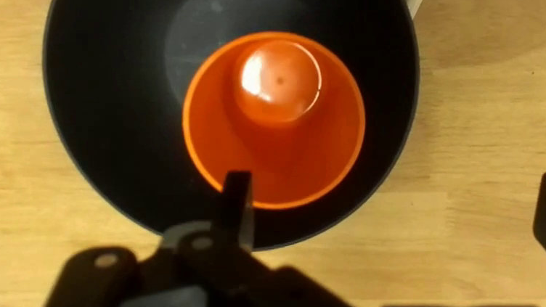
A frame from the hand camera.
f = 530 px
| 3D dist the point at (529, 215) to the point at (37, 231) (inches) | 12 |
| the point at (292, 72) depth (inches) | 11 |
| real distance the point at (504, 54) to the point at (380, 256) (inches) | 6 |
| range to the point at (504, 54) (inches) | 12 |
| lens-to-point at (37, 231) distance (inches) | 14 |
| the point at (28, 66) depth value (inches) | 12 |
| measured distance the point at (292, 72) to the point at (417, 279) (inches) | 6 |
